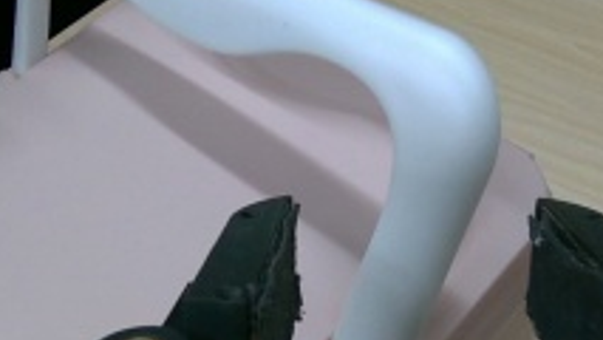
Input: Is point (519, 66) more than 60 cm from where the picture was taken?
Output: no
Input: what depth is point (332, 335) at
Tell me briefly.
Output: About 14.5 cm from the camera.
Input: Checking: how far is point (434, 114) from point (491, 318)? Tell me briefly.
Output: It's about 7.1 cm.
Input: How far are point (332, 335) and point (519, 66) from each other? Tell me briefly.
Output: 30.4 cm
Input: Is point (519, 43) more in the foreground than point (491, 318)?
Output: no
Input: What is the depth value of point (434, 114)? Tell me briefly.
Output: Approximately 12.0 cm.
Input: I'm trying to figure out if point (448, 94) or point (239, 287) is closer to the camera. Which? Tell me briefly.
Output: Going with point (239, 287).
Input: Give an estimate of the distance between point (448, 94) and point (239, 287). Tell me briefly.
Output: It comes to 6.3 cm.
